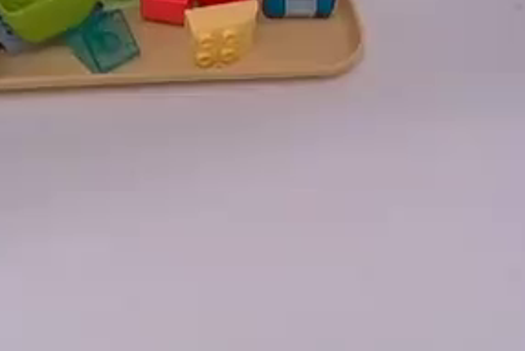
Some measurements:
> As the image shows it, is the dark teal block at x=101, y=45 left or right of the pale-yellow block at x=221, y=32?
Left.
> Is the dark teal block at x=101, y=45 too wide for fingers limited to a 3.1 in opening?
No.
